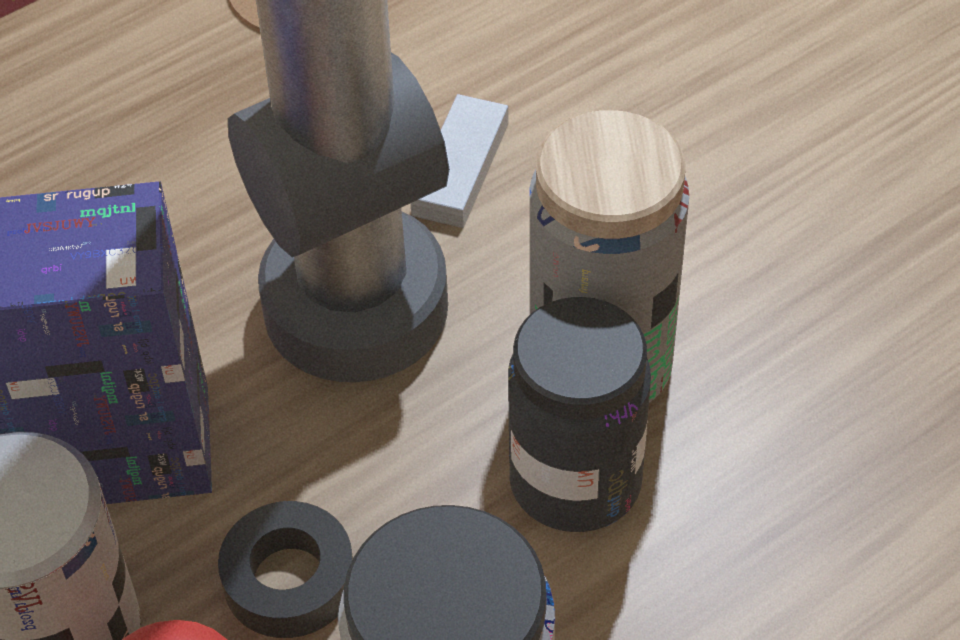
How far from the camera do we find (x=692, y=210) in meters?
1.016

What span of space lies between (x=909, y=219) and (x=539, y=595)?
1.237 feet

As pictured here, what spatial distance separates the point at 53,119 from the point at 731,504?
1.417 ft

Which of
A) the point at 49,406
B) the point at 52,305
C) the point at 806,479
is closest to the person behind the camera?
the point at 52,305

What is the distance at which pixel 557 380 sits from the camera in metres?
0.821

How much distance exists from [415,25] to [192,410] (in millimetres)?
330

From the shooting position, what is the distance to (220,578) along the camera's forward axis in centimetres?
86.7

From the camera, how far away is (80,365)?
82.6 centimetres

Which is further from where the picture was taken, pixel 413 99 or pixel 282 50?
pixel 413 99

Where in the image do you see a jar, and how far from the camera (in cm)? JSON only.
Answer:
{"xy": [612, 223], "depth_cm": 82.1}

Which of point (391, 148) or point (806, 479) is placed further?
point (806, 479)

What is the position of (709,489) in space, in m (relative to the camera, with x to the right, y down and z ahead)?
(0.108, 0.079, 0.912)

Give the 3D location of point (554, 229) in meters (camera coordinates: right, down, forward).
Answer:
(0.032, -0.039, 0.840)

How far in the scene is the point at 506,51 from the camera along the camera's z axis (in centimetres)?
109.0

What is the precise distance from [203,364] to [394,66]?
19.1 cm

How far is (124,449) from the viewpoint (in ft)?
2.885

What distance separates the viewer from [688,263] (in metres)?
0.995

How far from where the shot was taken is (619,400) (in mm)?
821
